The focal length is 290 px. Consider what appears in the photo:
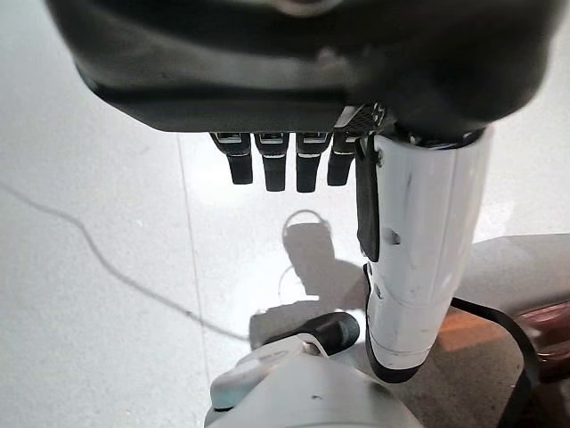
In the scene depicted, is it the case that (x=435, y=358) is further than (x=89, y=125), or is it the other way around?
(x=89, y=125)

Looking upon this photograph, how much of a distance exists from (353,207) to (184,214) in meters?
0.358

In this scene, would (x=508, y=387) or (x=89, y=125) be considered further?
(x=89, y=125)

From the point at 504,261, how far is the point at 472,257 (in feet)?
0.192

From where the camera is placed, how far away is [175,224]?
2.026 ft

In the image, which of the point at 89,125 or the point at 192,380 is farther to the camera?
the point at 89,125

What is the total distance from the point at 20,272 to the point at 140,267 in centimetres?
26.8

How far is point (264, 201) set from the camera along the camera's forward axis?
0.616 m

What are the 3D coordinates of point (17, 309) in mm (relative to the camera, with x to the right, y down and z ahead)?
(-565, 206, 596)

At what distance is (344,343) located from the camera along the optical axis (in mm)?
505

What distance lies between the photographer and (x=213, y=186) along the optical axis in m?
0.634

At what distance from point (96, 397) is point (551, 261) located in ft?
2.937

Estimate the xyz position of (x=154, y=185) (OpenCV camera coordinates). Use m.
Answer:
(-0.305, -0.054, 0.644)

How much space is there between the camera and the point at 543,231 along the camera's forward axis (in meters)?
0.556

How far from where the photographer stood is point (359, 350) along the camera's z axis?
0.526 meters

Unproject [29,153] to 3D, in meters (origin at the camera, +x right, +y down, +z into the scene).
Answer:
(-0.626, -0.135, 0.693)

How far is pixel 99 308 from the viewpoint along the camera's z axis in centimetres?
58.2

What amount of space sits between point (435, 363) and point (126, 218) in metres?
0.675

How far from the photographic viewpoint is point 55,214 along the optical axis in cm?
64.5

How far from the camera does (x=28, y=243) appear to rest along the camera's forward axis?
0.632 meters

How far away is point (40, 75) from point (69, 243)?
47.6cm
